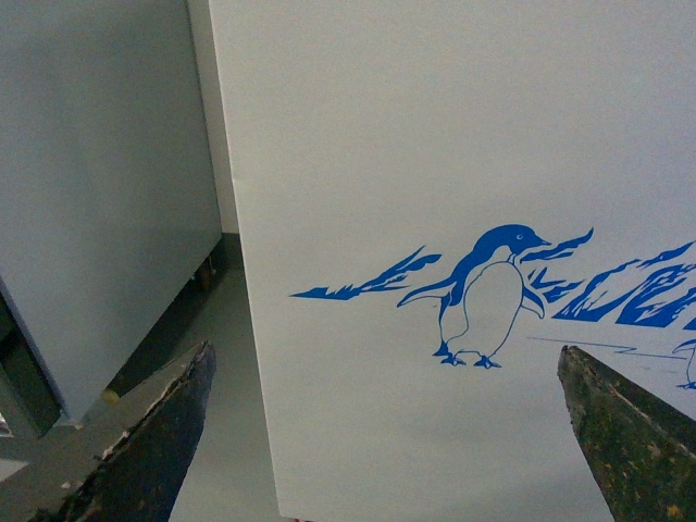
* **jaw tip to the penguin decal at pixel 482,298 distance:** 24.5 centimeters
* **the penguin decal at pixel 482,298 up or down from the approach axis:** down
